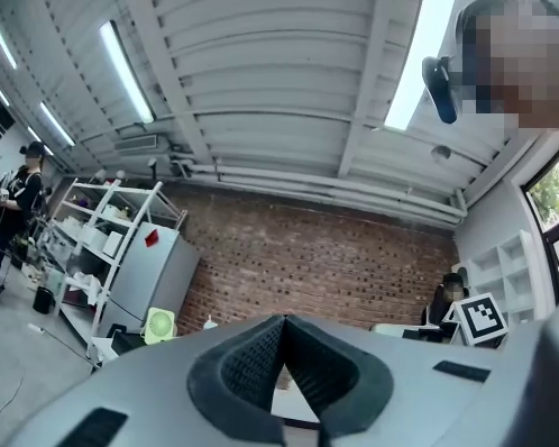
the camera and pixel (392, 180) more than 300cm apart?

no

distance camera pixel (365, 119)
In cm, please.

Pixel (365, 119) sits about 141.7cm away.

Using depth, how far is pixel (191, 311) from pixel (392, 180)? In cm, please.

My estimate is 304.6cm.

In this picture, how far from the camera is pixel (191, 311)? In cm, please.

166.5cm.

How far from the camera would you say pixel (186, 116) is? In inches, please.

Depth: 70.3in.

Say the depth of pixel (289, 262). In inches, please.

Somewhere near 75.4in.

